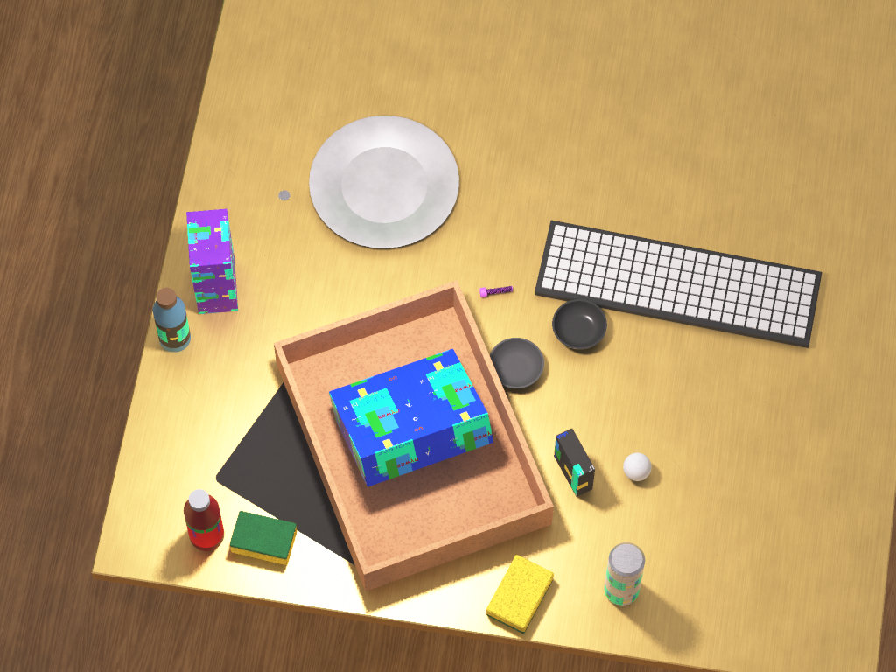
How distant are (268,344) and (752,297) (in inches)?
29.82

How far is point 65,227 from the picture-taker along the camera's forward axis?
526.6cm

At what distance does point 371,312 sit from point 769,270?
0.632 m

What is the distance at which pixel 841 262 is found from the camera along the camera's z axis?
434.5cm

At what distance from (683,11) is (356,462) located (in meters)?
0.979

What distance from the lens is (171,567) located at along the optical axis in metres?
4.131

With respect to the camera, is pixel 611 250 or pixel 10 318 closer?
pixel 611 250

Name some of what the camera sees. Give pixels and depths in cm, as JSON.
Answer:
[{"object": "bottle", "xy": [204, 521], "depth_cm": 404.2}, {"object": "can", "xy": [624, 573], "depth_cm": 398.7}]

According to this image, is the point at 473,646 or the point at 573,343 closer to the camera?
the point at 573,343

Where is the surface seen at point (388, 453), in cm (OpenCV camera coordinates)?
(-8.7, 17.4, 408.4)

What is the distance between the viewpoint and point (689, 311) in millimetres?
4290

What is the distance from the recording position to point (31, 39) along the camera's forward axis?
5.440 meters

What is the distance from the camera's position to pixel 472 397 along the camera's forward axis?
162.67 inches

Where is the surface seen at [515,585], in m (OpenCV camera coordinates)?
(0.101, 0.371, 4.092)

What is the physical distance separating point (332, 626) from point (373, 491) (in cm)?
81.0

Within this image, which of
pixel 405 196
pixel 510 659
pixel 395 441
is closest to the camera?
pixel 395 441

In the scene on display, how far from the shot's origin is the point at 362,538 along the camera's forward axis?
4.148m

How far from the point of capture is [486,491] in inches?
164.56
